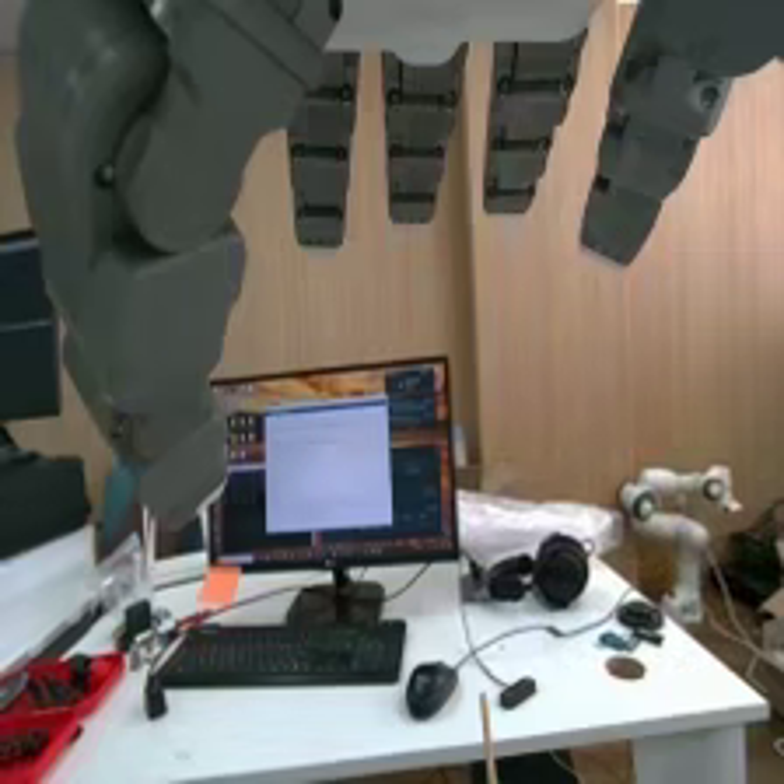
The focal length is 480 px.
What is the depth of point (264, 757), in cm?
64.9
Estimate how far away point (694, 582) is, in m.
2.317
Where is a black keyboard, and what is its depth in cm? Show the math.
Position in the image: (208, 656)
Endpoints: (169, 660), (400, 652)
Size in pixels = √((400 − 169)² + (660 − 652)²) = 231 px
True size ≈ 42.2 cm
Depth = focal length × true size ÷ size in pixels = 480 × 42.2 ÷ 231 = 87.7 cm
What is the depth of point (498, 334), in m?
2.448
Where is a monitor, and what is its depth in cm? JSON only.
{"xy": [341, 470], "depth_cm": 101.1}
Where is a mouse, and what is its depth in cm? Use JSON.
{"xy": [432, 687], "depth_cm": 70.5}
